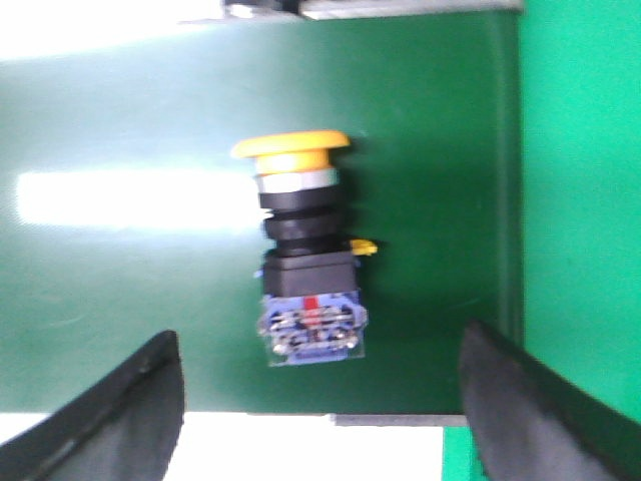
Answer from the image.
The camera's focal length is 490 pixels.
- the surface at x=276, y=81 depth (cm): 18.0
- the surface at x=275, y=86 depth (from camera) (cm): 18.0
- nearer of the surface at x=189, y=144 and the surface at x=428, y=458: surface at x=189, y=144
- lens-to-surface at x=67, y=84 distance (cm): 18.2
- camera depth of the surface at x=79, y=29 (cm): 18.4
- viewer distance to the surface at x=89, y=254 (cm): 18.8
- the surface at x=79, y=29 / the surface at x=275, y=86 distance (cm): 7.6
